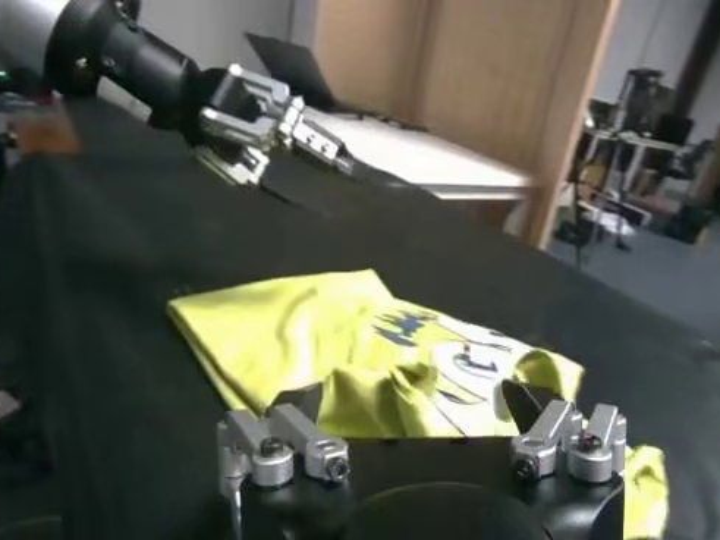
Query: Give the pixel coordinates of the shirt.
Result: column 361, row 374
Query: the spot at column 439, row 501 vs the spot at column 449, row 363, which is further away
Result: The spot at column 449, row 363.
